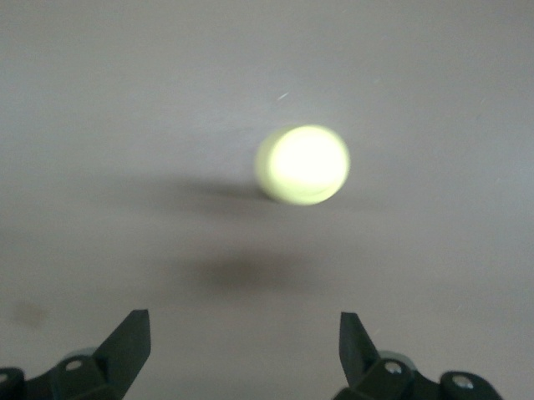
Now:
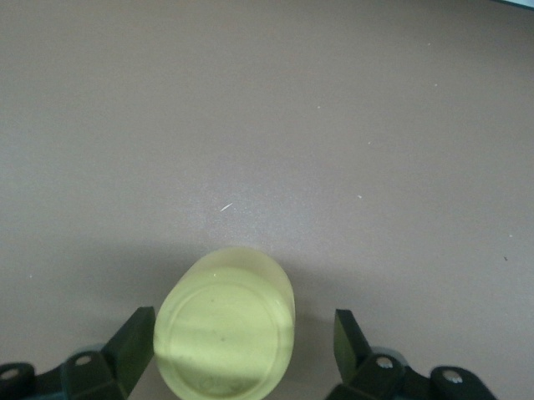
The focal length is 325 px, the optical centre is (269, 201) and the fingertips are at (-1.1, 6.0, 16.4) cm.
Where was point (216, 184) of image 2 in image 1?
[273, 79]
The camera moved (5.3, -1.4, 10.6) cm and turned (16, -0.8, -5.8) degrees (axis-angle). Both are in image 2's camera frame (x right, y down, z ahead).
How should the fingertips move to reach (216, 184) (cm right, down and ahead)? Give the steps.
Same point in image 1: (273, 79)
Lens distortion: small
Corrected for the turn = (273, 79) rotated by (-16, 0.8, 5.8) degrees = (284, 176)
Parallax in x = 284 - 216 = 68 px
Pixels from centre = 284 - 269 = 15 px
Depth = (focal length · move right - pixels from centre · move ahead) / parallax = (325 · 5.3 - 15 · 10.6) / 68 = (1722.5 - 159) / 68 = 1563.5 / 68 = 23.0 cm
Right of the camera = (x - centre x) · depth / focal length = (216 - 269) · 23.0 / 325 = -3.8 cm
Down from the camera = (y - centre y) · depth / focal length = (184 - 201) · 23.0 / 325 = -1.2 cm
From the fingertips = (right, down, depth) - fingertips = (-3.8, -1.2, 23.0) - (-1.1, 6.0, 16.4) = (-2.7, -7.2, 6.6) cm
Between the fingers? no
